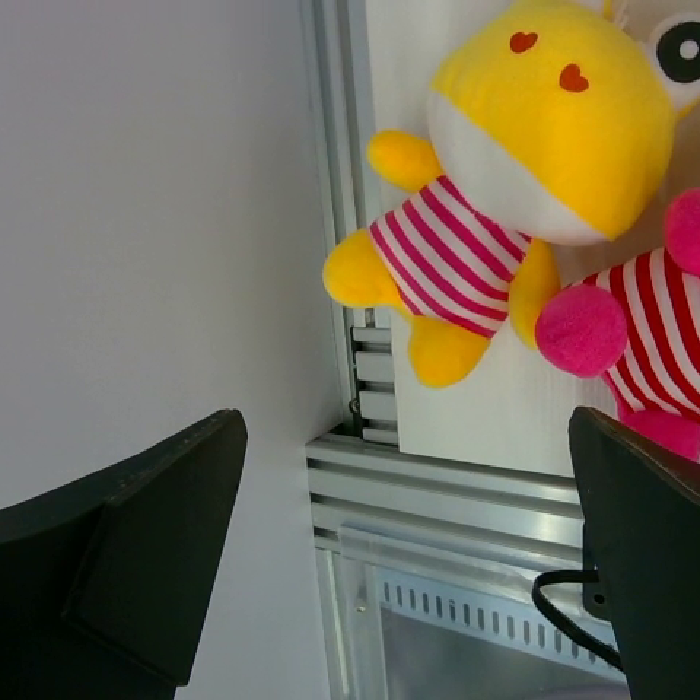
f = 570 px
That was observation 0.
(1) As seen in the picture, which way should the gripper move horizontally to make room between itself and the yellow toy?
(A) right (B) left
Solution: (B) left
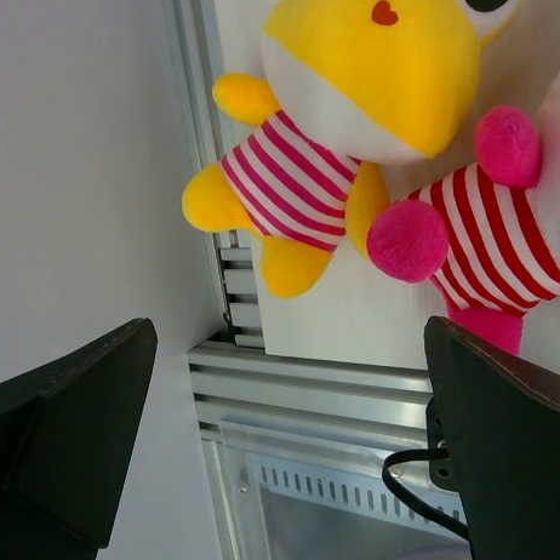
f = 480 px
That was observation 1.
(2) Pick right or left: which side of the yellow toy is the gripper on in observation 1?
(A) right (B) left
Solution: (B) left
